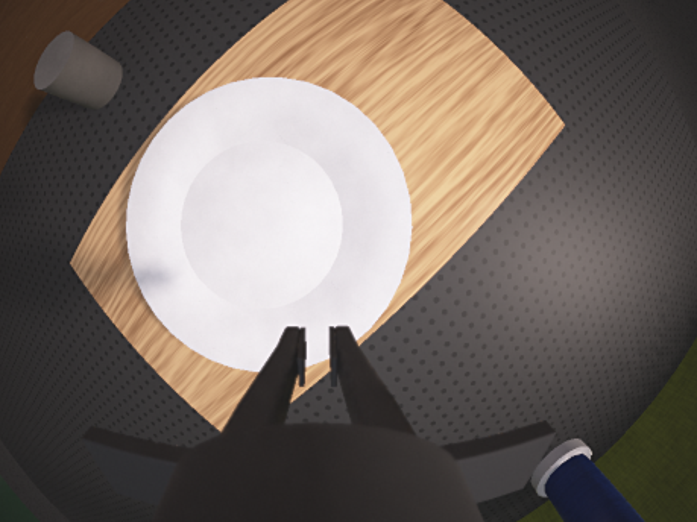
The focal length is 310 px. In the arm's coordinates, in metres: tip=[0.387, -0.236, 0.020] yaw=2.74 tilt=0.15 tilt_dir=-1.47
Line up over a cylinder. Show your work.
Cylinder: pixel (78, 72)
Where the gripper would land: (328, 287)
Offset right in the picture ≈ -0.216 m
Offset up in the picture ≈ 0.198 m
Picture right, in the arm's axes = (cos(yaw), sin(yaw)) = (cos(2.74), sin(2.74)) = (-0.920, 0.391)
Picture up, in the arm's axes = (-sin(yaw), cos(yaw)) = (-0.391, -0.920)
Move = offset right × picture right + offset up × picture up = -0.216 × (-0.920, 0.391) + 0.198 × (-0.391, -0.920) = (0.121, -0.267) m
Target = tip + move = (0.387, -0.236) + (0.121, -0.267) = (0.508, -0.503) m
Length of the move = √(0.121² + (-0.267)²) = 0.293 m
Lined up before the move (within 0.02 m)? 0.293 ≥ 0.02, so no
